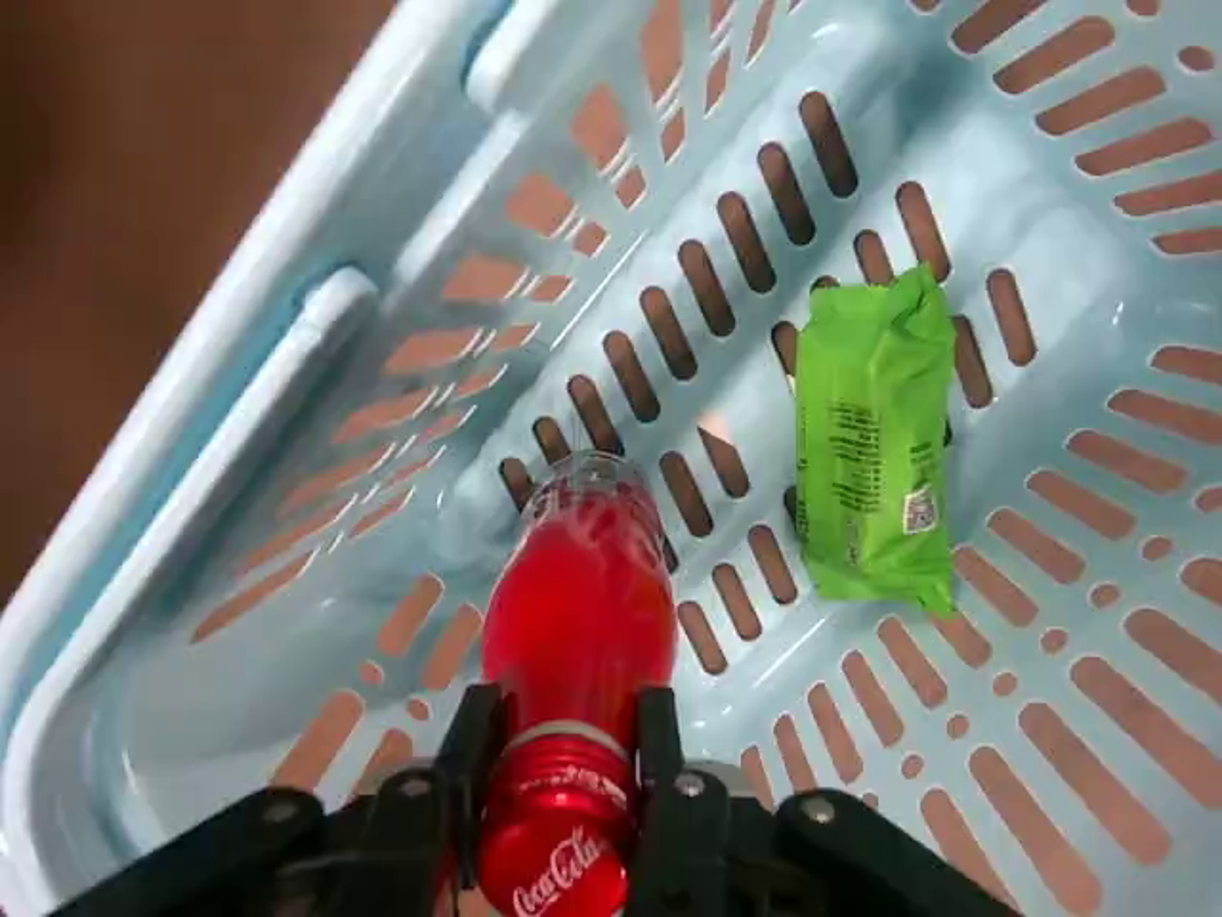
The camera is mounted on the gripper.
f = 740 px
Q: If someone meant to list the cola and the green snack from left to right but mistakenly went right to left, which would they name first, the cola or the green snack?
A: the green snack
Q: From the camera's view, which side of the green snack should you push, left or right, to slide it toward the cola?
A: right
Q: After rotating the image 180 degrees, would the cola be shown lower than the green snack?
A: no
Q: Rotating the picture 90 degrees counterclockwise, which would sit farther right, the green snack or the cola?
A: the cola
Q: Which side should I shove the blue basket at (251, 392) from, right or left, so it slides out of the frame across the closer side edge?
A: right
